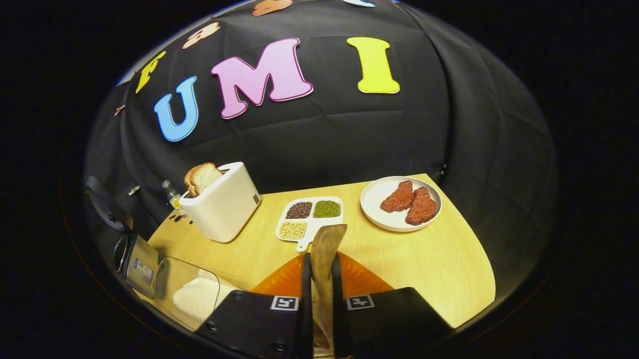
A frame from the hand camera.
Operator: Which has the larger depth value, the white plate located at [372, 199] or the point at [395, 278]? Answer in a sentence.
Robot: Ranking the white plate located at [372, 199] and the point at [395, 278] by depth, the farther comes out as the white plate located at [372, 199].
